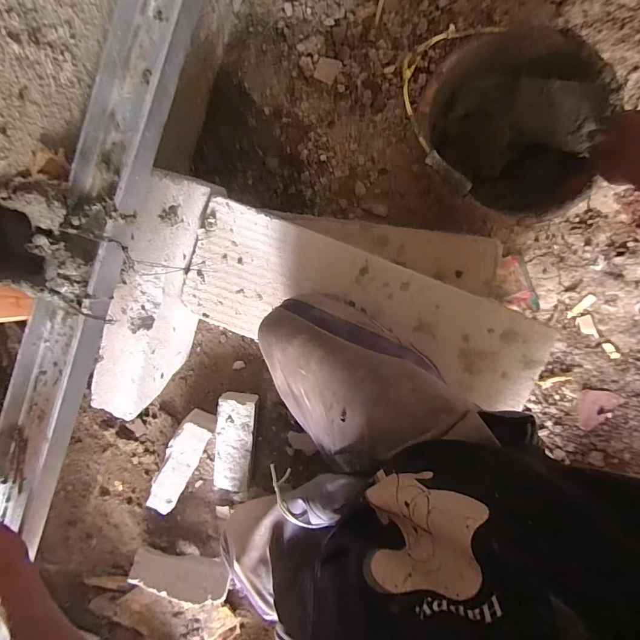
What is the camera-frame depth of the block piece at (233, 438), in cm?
80.7
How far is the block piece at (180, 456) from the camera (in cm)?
78.6
